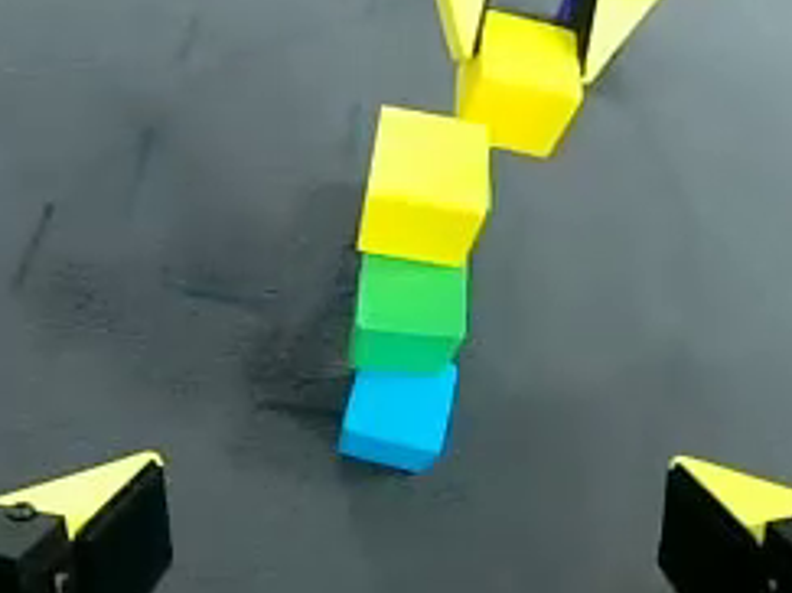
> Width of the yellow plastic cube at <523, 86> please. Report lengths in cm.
about 3.5 cm
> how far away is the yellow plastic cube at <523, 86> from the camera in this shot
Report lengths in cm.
about 18.9 cm
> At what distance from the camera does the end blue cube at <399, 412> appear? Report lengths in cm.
about 20.1 cm
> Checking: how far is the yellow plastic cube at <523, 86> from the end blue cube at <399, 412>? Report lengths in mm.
about 102 mm
